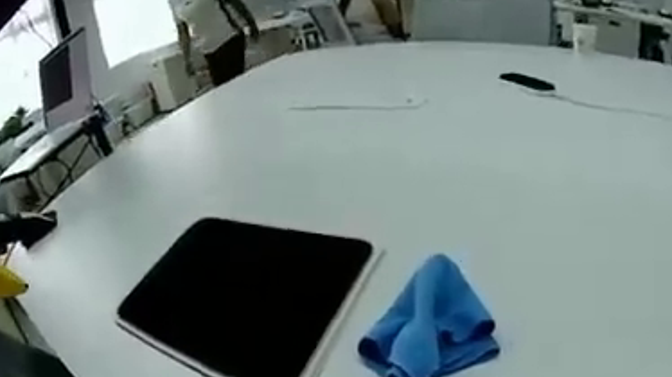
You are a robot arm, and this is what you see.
- the crumpled blue cleaning cloth near (428, 327) width (real): 8.5 cm.
- the big white oval table near (662, 252) z distance from camera: 27.2 cm.
- distance camera to the crumpled blue cleaning cloth near (428, 327): 22.8 cm.
